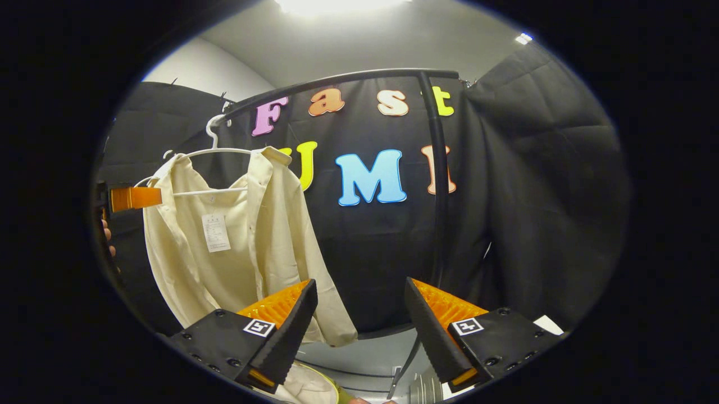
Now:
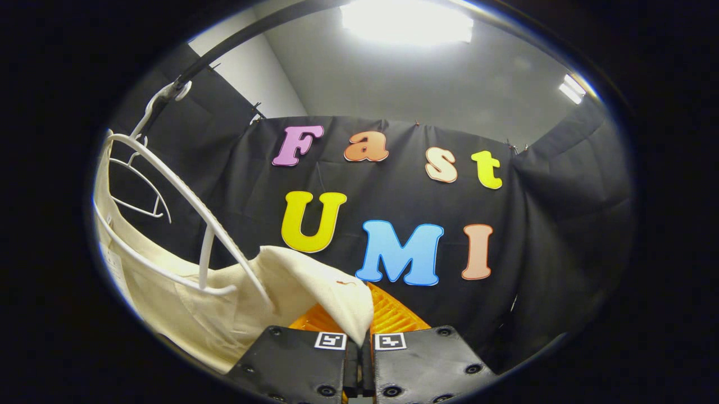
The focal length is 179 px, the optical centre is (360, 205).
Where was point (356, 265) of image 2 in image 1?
[338, 193]
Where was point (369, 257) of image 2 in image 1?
[346, 185]
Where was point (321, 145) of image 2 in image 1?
[288, 110]
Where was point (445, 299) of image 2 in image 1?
[419, 215]
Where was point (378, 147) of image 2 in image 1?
[335, 100]
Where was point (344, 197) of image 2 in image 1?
[314, 144]
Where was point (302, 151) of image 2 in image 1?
[274, 119]
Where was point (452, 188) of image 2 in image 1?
[405, 119]
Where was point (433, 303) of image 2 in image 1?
[409, 219]
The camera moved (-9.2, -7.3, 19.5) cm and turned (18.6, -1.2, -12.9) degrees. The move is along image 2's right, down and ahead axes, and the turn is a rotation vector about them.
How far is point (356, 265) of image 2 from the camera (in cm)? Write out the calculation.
Same point in image 1: (338, 193)
Lens distortion: too large to triangulate
Depth ~ 66.2 cm
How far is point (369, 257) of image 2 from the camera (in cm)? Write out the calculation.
Same point in image 1: (346, 185)
Lens distortion: too large to triangulate
Depth ~ 66.9 cm
